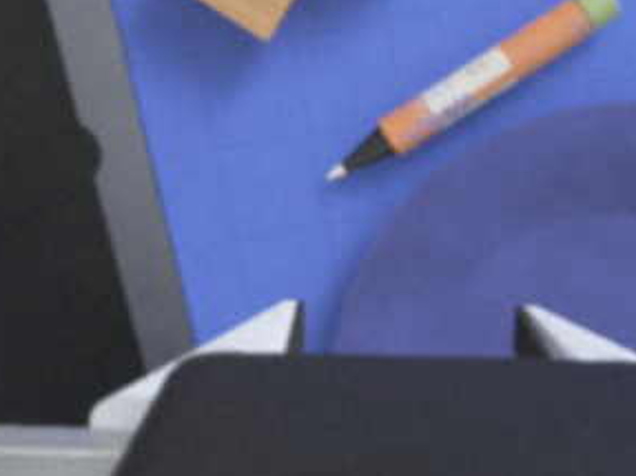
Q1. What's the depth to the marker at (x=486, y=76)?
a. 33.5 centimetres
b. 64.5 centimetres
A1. a

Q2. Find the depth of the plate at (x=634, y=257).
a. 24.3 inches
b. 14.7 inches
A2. b

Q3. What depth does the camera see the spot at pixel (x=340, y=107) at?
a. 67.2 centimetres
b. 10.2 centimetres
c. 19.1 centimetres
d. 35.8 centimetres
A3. d

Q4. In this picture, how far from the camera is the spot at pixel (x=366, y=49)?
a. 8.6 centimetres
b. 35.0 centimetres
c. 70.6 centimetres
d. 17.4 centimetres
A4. b

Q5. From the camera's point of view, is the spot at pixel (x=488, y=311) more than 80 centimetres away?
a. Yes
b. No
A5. b

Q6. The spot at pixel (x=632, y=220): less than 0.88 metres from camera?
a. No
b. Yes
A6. b

